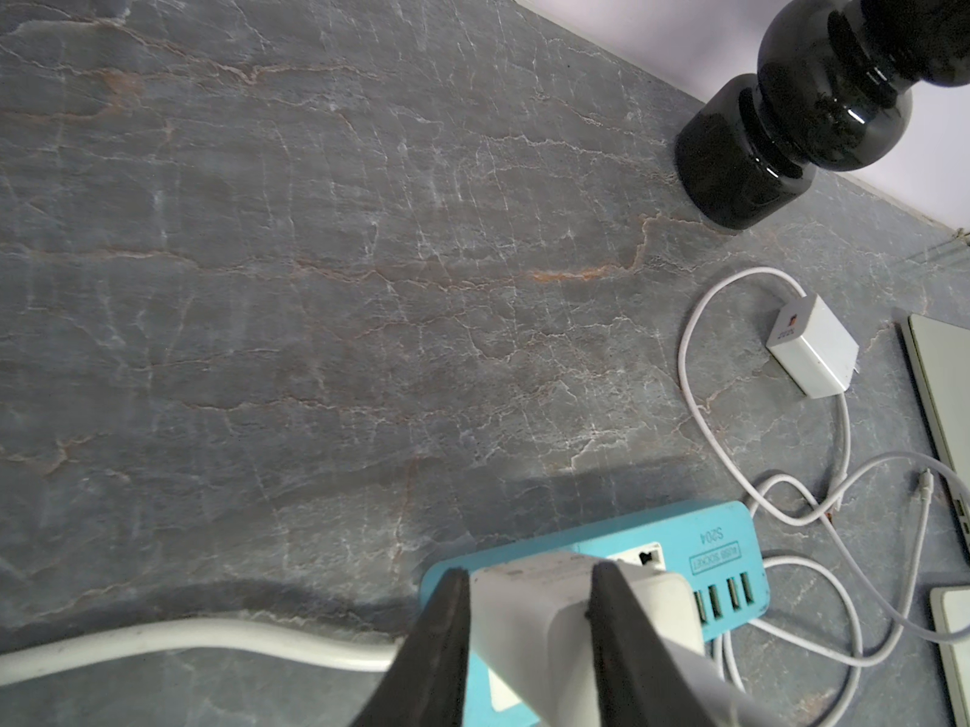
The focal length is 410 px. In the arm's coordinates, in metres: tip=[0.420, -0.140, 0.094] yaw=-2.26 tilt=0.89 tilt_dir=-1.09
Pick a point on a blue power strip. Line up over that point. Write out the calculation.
Blue power strip: pixel (695, 538)
Where the gripper would land: (520, 589)
Error right in the image ≈ 0.114 m
Error up in the image ≈ 0.005 m
Image right, in the arm's axes = (cos(yaw), sin(yaw)) = (cos(-2.26), sin(-2.26)) = (-0.636, -0.772)
Image up, in the arm's axes = (-sin(yaw), cos(yaw)) = (0.772, -0.636)
Move = error right × image right + error up × image up = 0.114 × (-0.636, -0.772) + 0.005 × (0.772, -0.636) = (-0.069, -0.091) m
Target = tip + move = (0.420, -0.140) + (-0.069, -0.091) = (0.351, -0.231) m
Length of the move = √((-0.069)² + (-0.091)²) = 0.114 m
Lined up to begin with (within 0.02 m)? 0.114 ≥ 0.02, so no
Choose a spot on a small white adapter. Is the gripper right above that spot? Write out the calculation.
Small white adapter: pixel (813, 345)
Where the gripper would land: (520, 589)
Error right in the image ≈ 0.246 m
Error up in the image ≈ 0.113 m
Image right, in the arm's axes = (cos(yaw), sin(yaw)) = (cos(-2.26), sin(-2.26)) = (-0.636, -0.772)
Image up, in the arm's axes = (-sin(yaw), cos(yaw)) = (0.772, -0.636)
Move = error right × image right + error up × image up = 0.246 × (-0.636, -0.772) + 0.113 × (0.772, -0.636) = (-0.069, -0.262) m
Target = tip + move = (0.420, -0.140) + (-0.069, -0.262) = (0.351, -0.402) m
Length of the move = √((-0.069)² + (-0.262)²) = 0.271 m
Lined up (within 0.02 m)? 0.271 ≥ 0.02, so no
